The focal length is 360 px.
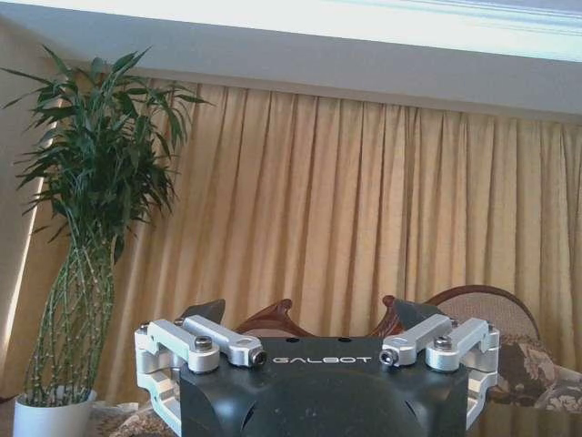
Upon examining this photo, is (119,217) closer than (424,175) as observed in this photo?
Yes

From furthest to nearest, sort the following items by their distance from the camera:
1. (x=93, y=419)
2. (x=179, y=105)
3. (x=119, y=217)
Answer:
1. (x=179, y=105)
2. (x=93, y=419)
3. (x=119, y=217)

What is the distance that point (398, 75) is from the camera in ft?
6.97

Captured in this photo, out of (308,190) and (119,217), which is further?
(308,190)

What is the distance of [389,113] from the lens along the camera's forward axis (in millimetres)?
2568

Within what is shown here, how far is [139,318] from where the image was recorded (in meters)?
2.21

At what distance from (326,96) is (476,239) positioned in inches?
57.21

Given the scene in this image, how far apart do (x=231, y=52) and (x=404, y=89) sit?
110.2cm

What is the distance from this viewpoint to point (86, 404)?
5.467 ft

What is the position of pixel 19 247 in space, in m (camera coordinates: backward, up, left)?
(-2.296, -0.158, 1.759)

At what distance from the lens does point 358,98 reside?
255.3cm

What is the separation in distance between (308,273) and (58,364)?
4.788 feet

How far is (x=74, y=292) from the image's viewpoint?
1.73 metres

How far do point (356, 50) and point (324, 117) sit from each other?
685 mm

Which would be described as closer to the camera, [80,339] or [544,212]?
[80,339]

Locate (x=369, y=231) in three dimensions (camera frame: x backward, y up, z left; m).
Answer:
(-2.419, -0.061, -0.525)

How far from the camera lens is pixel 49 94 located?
188.3 cm

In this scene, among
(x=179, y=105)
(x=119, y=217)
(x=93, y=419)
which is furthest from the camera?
(x=179, y=105)

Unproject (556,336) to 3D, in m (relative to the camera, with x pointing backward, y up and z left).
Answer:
(-2.329, -0.747, -1.741)

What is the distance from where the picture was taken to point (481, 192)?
2.52 m

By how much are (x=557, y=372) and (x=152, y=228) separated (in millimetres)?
2371

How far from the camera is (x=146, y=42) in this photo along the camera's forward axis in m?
2.06

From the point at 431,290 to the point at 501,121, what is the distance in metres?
1.35
